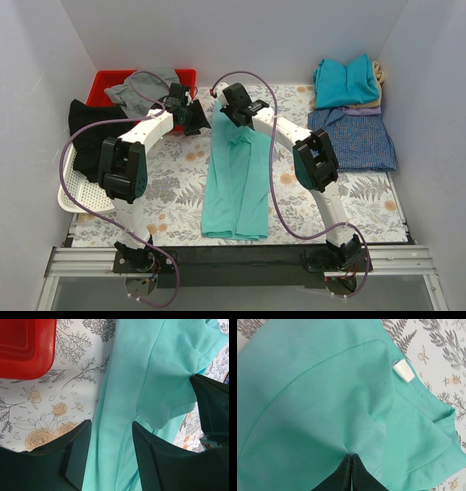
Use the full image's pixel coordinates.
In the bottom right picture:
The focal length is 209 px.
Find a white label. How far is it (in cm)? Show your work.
Location: (402, 370)
Endpoints: (396, 361), (412, 379)
Size in pixels = √((412 - 396)² + (379 - 361)²) = 24 px
True size ≈ 2.7 cm
Distance = focal length × true size / size in pixels = 209 × 2.7 / 24 = 23.5 cm
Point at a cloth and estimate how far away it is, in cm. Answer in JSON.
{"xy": [343, 418], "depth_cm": 16.1}
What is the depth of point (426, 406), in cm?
26.3
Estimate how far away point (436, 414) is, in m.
0.27
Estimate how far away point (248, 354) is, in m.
0.17
